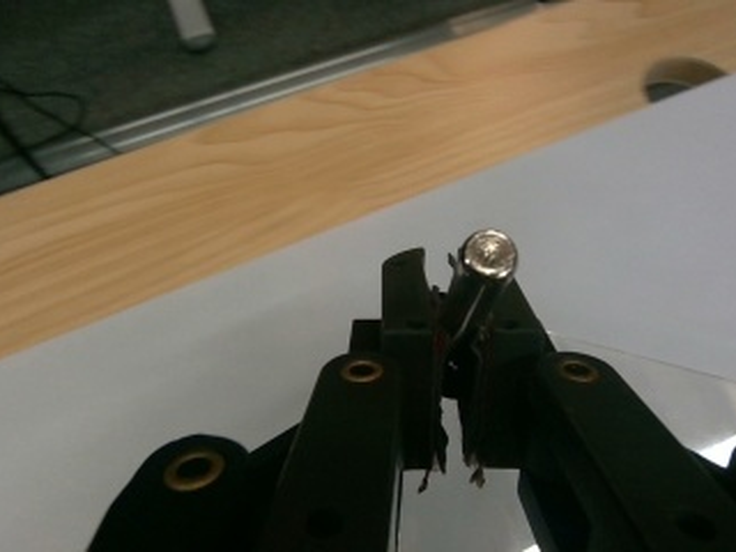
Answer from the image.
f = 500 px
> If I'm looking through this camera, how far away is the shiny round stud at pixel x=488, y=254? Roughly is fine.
around 7 centimetres
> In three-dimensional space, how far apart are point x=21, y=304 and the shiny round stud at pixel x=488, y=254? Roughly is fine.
around 21 centimetres
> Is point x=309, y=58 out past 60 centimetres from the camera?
yep
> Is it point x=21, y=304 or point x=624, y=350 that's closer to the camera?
point x=624, y=350
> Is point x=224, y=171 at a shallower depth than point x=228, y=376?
nope
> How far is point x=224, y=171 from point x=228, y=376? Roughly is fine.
around 10 centimetres
